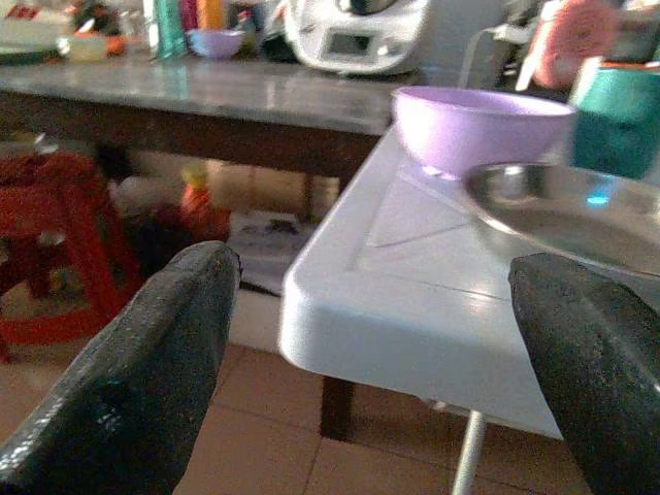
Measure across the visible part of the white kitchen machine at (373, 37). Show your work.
Real span ~ 29.4 cm
Opposite edges: (288, 37), (424, 37)
Span in pixels = 424 - 288 = 136 px
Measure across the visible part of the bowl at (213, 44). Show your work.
Real span ~ 12.3 cm
Opposite edges: (191, 44), (240, 44)
Span in pixels = 240 - 191 = 49 px
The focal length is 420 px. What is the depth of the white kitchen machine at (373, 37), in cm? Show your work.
Depth = focal length * real span / span in pixels = 420 * 29.4 / 136 = 90.8 cm
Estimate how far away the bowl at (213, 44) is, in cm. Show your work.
Depth = focal length * real span / span in pixels = 420 * 12.3 / 49 = 105.4 cm
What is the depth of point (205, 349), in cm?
7.8
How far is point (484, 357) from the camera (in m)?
0.162
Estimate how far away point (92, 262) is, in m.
1.002
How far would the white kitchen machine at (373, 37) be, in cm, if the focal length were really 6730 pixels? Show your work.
Depth = focal length * real span / span in pixels = 6730 * 29.4 / 136 = 1454.9 cm
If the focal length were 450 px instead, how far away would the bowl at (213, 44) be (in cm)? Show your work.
Depth = focal length * real span / span in pixels = 450 * 12.3 / 49 = 113.0 cm
